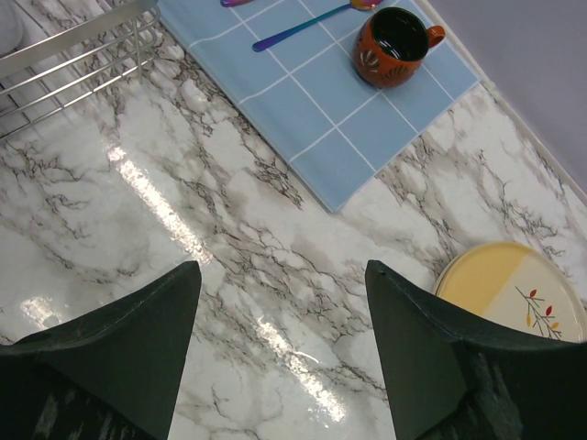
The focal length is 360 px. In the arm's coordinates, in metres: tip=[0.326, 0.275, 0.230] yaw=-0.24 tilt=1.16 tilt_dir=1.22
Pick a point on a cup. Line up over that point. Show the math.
Cup: at (394, 41)
Spot straight below the gripper: (234, 300)
Offset right in the picture ≈ 0.177 m
Offset up in the picture ≈ 0.307 m
Picture right, in the arm's axes = (cos(yaw), sin(yaw)) = (cos(-0.24), sin(-0.24)) = (0.971, -0.238)
Picture up, in the arm's axes = (-sin(yaw), cos(yaw)) = (0.238, 0.971)
Move = offset right × picture right + offset up × picture up = 0.177 × (0.971, -0.238) + 0.307 × (0.238, 0.971) = (0.245, 0.256) m
Target = tip + move = (0.326, 0.275) + (0.245, 0.256) = (0.571, 0.531) m
Distance to move = √(0.245² + 0.256²) = 0.354 m
Lined up already (within 0.02 m)? 0.354 ≥ 0.02, so no
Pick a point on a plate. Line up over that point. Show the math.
Plate: at (502, 281)
Spot straight below the gripper: (234, 300)
Offset right in the picture ≈ 0.302 m
Offset up in the picture ≈ 0.023 m
Picture right, in the arm's axes = (cos(yaw), sin(yaw)) = (cos(-0.24), sin(-0.24)) = (0.971, -0.238)
Picture up, in the arm's axes = (-sin(yaw), cos(yaw)) = (0.238, 0.971)
Move = offset right × picture right + offset up × picture up = 0.302 × (0.971, -0.238) + 0.023 × (0.238, 0.971) = (0.299, -0.050) m
Target = tip + move = (0.326, 0.275) + (0.299, -0.050) = (0.625, 0.225) m
Distance to move = √(0.299² + (-0.050)²) = 0.303 m
Lined up already (within 0.02 m)? 0.303 ≥ 0.02, so no
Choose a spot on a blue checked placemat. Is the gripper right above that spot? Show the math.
Blue checked placemat: at (337, 128)
Spot straight below the gripper: (234, 300)
Offset right in the picture ≈ 0.110 m
Offset up in the picture ≈ 0.197 m
Picture right, in the arm's axes = (cos(yaw), sin(yaw)) = (cos(-0.24), sin(-0.24)) = (0.971, -0.238)
Picture up, in the arm's axes = (-sin(yaw), cos(yaw)) = (0.238, 0.971)
Move = offset right × picture right + offset up × picture up = 0.110 × (0.971, -0.238) + 0.197 × (0.238, 0.971) = (0.154, 0.165) m
Target = tip + move = (0.326, 0.275) + (0.154, 0.165) = (0.480, 0.440) m
Distance to move = √(0.154² + 0.165²) = 0.226 m
Lined up (within 0.02 m)? 0.226 ≥ 0.02, so no
